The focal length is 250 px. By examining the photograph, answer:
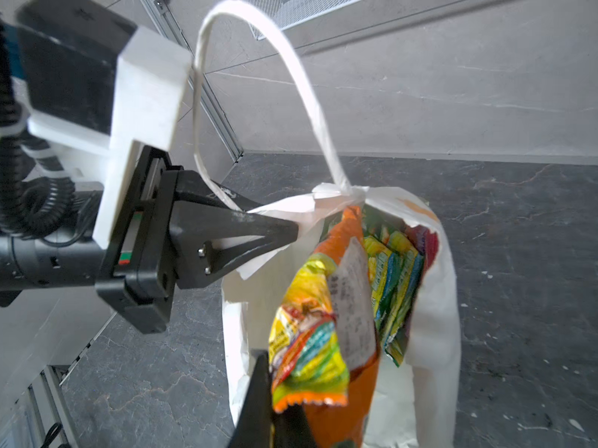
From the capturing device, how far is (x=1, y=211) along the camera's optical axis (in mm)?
90

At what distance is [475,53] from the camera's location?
400 millimetres

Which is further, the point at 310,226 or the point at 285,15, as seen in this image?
the point at 285,15

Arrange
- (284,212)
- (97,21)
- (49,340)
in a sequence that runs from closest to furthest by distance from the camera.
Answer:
(97,21) → (284,212) → (49,340)

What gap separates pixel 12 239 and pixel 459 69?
559 millimetres

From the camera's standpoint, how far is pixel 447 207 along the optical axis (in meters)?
0.44

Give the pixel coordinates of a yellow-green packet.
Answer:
(393, 271)

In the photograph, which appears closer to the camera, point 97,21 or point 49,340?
point 97,21

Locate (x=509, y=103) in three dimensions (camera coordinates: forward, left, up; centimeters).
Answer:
(42.7, -32.6, 17.6)

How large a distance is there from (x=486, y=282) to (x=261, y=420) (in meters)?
0.38

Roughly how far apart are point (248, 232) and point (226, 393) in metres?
0.32

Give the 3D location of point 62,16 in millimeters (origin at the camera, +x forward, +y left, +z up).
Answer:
(66, 69, 57)

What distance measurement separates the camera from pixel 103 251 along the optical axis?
0.432 feet

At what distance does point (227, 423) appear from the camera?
33.9 centimetres

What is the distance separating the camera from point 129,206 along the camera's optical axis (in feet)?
0.43

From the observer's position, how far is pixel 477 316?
1.085 ft

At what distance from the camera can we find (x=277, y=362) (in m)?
0.07

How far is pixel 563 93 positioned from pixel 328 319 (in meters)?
0.52
